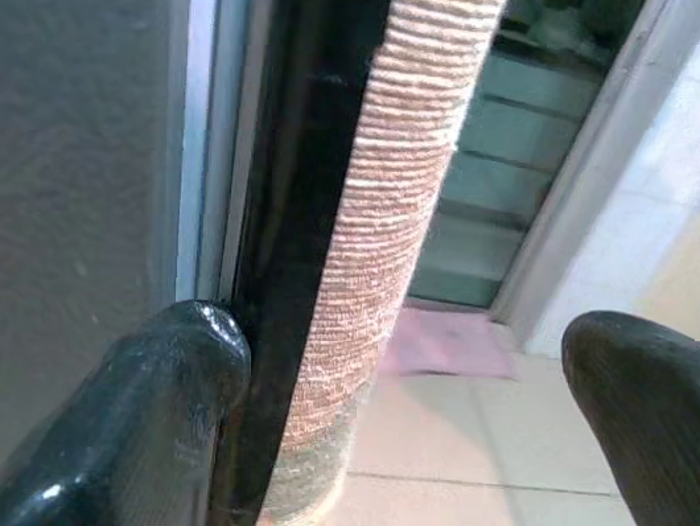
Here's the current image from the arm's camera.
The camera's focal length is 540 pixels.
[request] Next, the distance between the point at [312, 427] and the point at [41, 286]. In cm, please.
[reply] Straight line: 5.6 centimeters.
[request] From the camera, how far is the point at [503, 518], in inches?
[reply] Somewhere near 39.0 inches.
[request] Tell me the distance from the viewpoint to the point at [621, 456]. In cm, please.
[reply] I'd say 8.1 centimeters.
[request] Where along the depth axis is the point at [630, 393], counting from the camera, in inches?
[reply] About 3.0 inches from the camera.
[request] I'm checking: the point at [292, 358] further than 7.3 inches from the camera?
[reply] No
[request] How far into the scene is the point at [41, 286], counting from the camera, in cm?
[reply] Depth: 9.3 centimeters.
